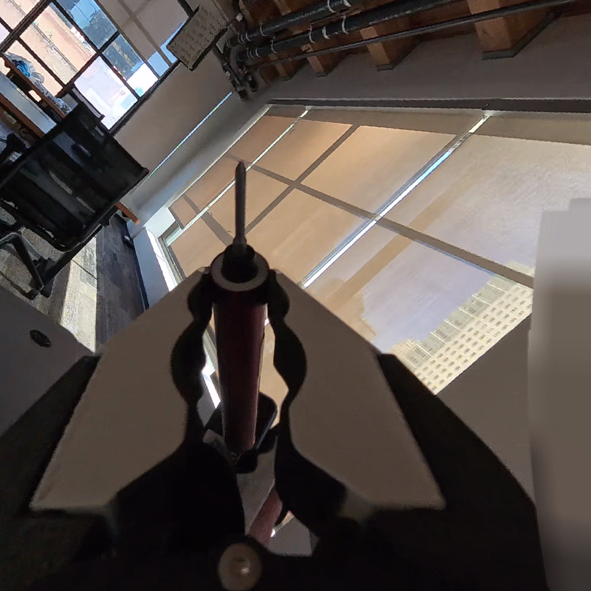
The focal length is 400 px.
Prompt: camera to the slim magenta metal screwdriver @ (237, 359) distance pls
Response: Approximately 15.1cm

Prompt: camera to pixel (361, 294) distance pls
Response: Approximately 225.3cm

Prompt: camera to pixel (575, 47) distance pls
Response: Approximately 244.4cm

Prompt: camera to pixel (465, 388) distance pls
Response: Approximately 150.4cm

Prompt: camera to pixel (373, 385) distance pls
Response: Approximately 8.8cm

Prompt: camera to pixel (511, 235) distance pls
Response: Approximately 197.0cm

